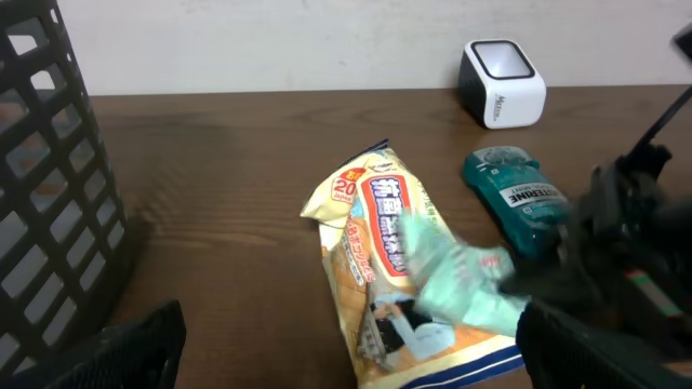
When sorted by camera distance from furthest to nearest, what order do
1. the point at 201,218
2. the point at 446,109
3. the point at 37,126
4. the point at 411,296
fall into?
1. the point at 446,109
2. the point at 201,218
3. the point at 411,296
4. the point at 37,126

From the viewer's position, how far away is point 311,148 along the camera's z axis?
0.437 metres

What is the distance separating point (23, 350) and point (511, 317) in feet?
0.847

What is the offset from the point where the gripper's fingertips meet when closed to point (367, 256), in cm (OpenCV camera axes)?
(1.4, 1.0, 15.8)

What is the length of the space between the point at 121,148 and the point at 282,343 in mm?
346

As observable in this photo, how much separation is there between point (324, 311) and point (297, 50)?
0.429 meters

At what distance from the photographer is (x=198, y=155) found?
0.424m

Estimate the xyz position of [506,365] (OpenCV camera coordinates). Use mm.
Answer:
(96, 103, 211)

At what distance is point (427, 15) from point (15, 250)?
21.51 inches

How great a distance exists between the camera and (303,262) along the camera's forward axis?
0.968 ft

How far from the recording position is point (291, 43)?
0.541 m

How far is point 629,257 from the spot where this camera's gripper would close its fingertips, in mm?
157

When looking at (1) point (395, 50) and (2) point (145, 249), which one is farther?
(1) point (395, 50)

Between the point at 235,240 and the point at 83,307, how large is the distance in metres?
0.122

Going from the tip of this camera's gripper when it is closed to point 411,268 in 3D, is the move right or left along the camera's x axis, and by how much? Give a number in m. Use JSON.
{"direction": "right", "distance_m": 0.044}

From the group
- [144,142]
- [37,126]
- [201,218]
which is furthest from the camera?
[144,142]

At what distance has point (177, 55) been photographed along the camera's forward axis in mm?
540

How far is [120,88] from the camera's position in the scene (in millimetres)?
565

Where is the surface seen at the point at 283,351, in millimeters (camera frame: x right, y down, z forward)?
(-43, 105, 235)

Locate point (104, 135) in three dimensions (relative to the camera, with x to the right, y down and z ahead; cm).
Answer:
(-32.3, -7.9, 46.0)

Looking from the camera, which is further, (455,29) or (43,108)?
(455,29)

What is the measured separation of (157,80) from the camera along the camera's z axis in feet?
1.843

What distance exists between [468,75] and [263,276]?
1.269 ft

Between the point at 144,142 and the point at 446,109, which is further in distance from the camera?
the point at 446,109

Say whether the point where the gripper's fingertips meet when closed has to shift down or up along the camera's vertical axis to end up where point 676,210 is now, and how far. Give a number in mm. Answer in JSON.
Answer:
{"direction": "up", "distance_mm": 27}

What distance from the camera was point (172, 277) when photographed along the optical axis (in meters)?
0.282

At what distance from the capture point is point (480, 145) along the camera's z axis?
446 mm
